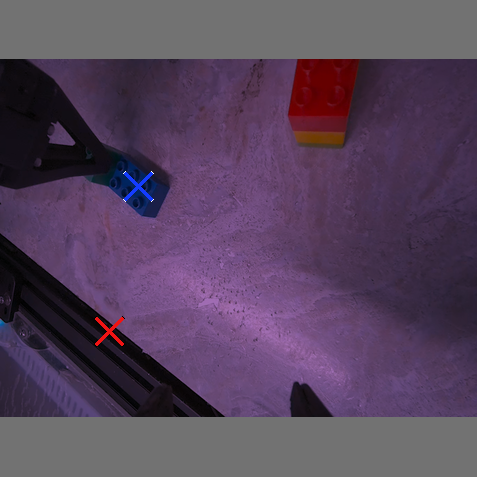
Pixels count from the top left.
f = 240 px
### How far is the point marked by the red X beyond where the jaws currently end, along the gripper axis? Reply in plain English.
Only counting the approach direction, the point marked by the red X is forward of the fingertip plane by 148 mm.

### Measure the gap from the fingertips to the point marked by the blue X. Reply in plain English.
Straight-line range from the fingertips to the point marked by the blue X: 181 mm.

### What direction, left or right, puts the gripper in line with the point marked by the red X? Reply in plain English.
To grasp the point marked by the red X, the jaws have to slide left.

